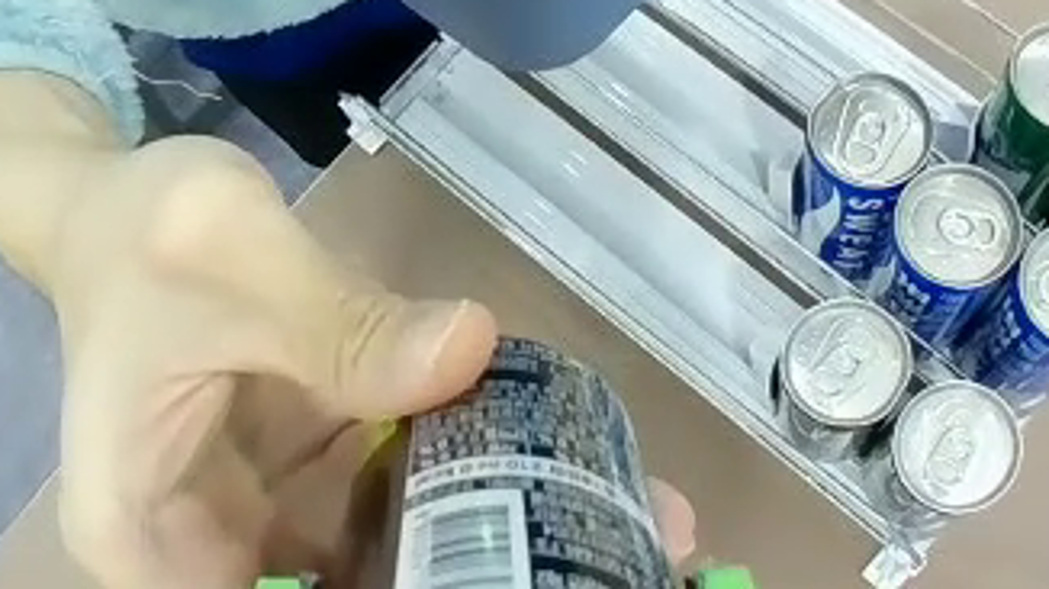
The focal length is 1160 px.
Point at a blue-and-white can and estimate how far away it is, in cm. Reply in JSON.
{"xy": [867, 130], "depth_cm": 45.4}
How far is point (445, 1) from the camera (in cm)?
33.7
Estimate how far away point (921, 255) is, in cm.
43.3
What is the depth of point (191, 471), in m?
0.222
